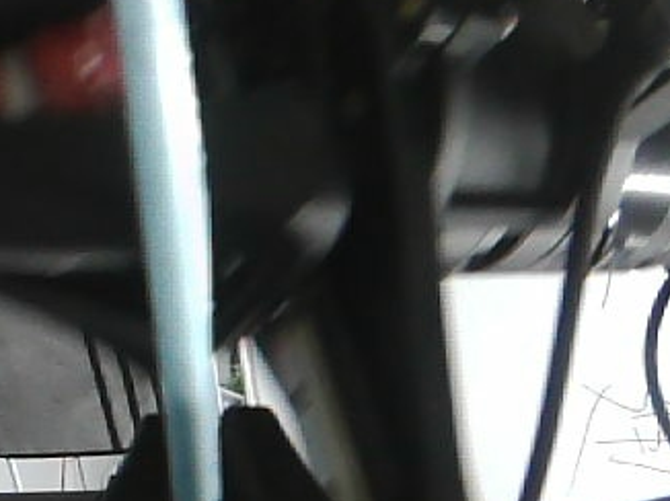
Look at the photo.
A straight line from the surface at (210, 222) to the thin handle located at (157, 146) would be 6.6 centimeters long.
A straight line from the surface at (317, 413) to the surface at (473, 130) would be 6.0 centimeters long.
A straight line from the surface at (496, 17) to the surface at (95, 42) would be 7.1 centimeters long.
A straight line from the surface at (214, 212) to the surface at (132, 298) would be 1.8 centimeters long.
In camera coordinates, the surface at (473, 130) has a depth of 18.5 centimeters.
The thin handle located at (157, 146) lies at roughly 8.8 centimeters from the camera.
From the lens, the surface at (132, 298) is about 15.3 centimeters away.
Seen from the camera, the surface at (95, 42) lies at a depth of 16.3 centimeters.
